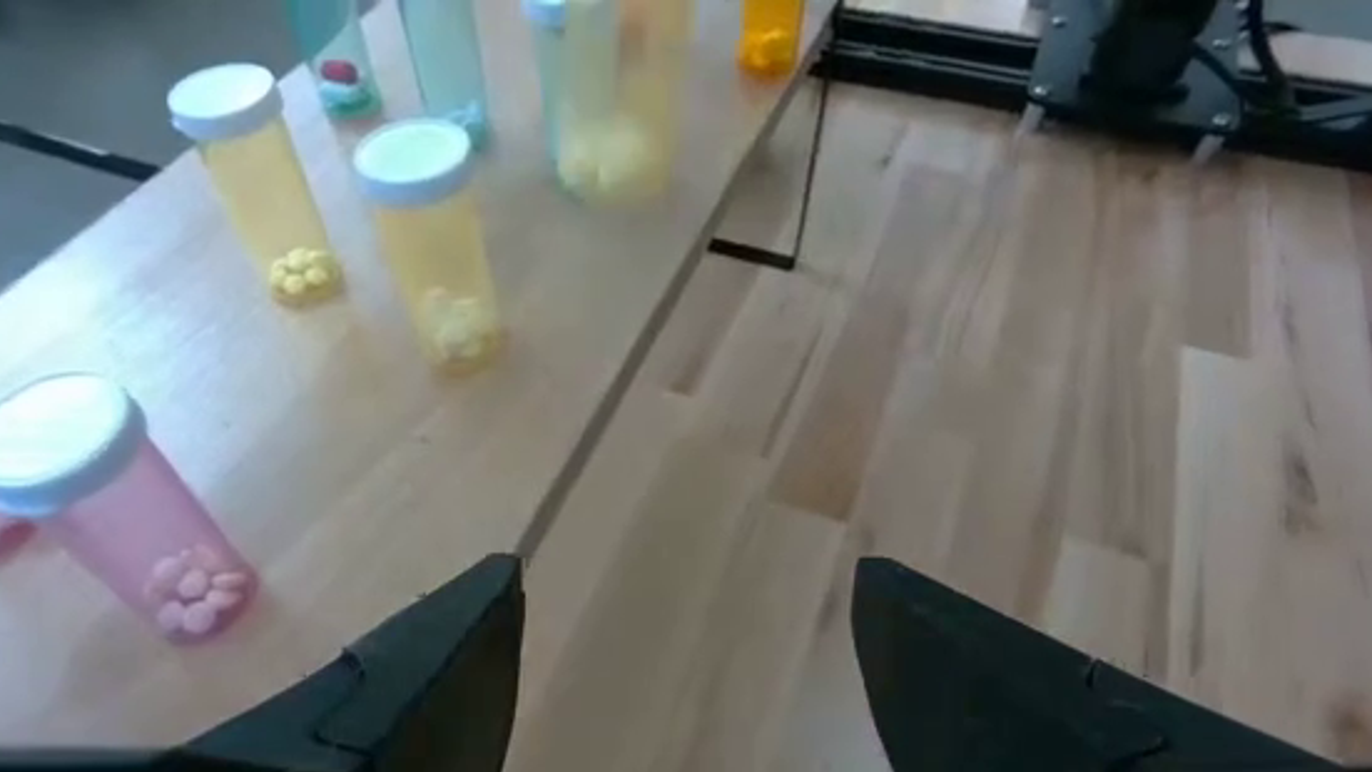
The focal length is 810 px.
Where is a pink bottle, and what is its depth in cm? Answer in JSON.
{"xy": [68, 469], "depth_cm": 13.0}
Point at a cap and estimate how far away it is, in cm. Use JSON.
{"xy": [412, 158], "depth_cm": 18.0}
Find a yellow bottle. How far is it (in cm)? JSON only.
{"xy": [222, 100], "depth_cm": 20.0}
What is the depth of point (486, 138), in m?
0.295
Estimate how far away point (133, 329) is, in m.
0.239
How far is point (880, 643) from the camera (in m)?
0.097
